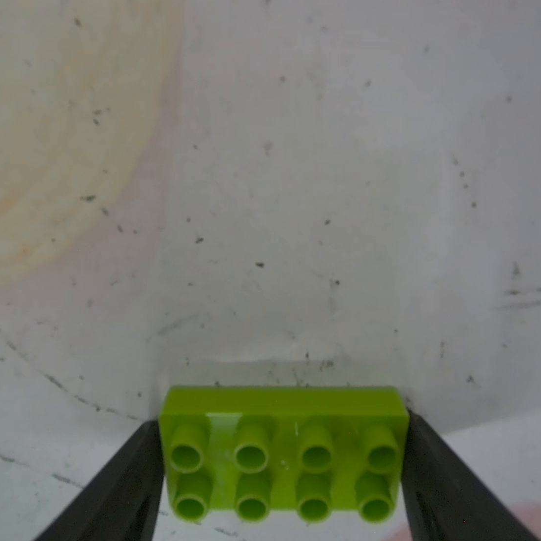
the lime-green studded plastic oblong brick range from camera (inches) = 3
